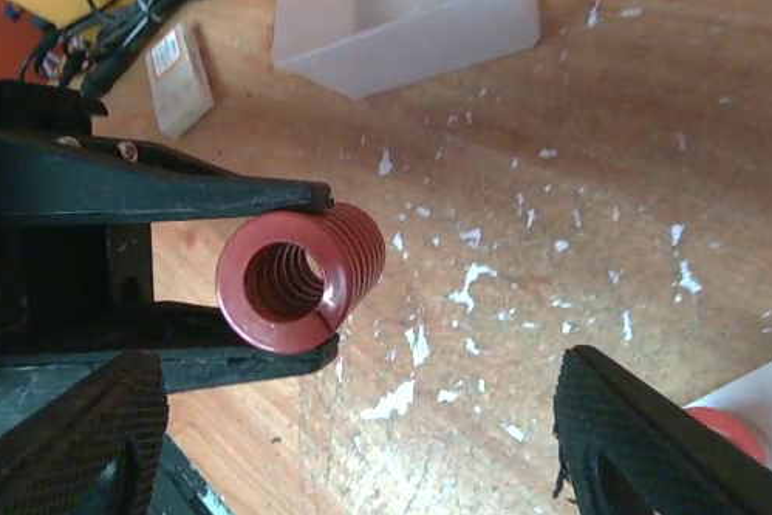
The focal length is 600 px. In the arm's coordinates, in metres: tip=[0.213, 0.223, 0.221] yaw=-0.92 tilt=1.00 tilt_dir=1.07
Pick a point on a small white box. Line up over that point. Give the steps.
Small white box: at (177, 71)
Going straight down, the gripper lands at: (632, 408)
Offset right in the picture ~ -0.307 m
Offset up in the picture ~ 0.267 m
Picture right, in the arm's axes = (cos(yaw), sin(yaw)) = (cos(-0.92), sin(-0.92)) = (0.606, -0.796)
Picture up, in the arm's axes = (-sin(yaw), cos(yaw)) = (0.796, 0.606)
Move = offset right * picture right + offset up * picture up = -0.307 * (0.606, -0.796) + 0.267 * (0.796, 0.606) = (0.026, 0.406) m
New position = tip + move = (0.213, 0.223) + (0.026, 0.406) = (0.239, 0.629) m
Length of the move = sqrt(0.026**2 + 0.406**2) = 0.407 m
Lined up already (within 0.02 m)? 0.407 >= 0.02, so no
